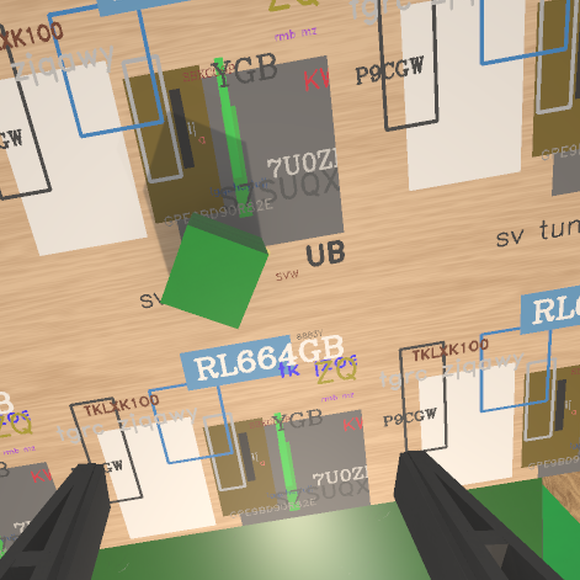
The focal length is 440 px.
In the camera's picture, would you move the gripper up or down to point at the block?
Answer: up
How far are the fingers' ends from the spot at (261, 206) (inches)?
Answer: 5.9
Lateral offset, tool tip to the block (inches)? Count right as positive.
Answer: -0.4
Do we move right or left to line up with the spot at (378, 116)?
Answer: right
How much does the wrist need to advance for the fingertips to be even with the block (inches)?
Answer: 4.1
